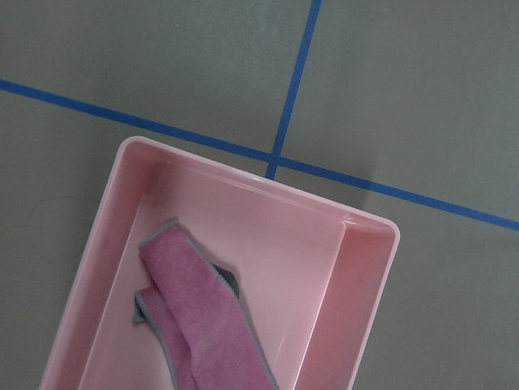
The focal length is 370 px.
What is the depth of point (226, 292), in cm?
38.3
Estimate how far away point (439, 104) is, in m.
0.43
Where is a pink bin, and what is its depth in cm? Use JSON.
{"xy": [309, 257], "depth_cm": 41.4}
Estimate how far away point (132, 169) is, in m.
0.33
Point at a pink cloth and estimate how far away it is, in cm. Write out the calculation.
Pixel: (193, 306)
Opposite edges: (160, 332), (237, 299)
Apparent size = sqrt((237 - 160)^2 + (332 - 299)^2) = 84 px
Actual size: about 8.4 cm
Depth = focal length * actual size / apparent size = 370 * 8.4 / 84 = 37.0 cm
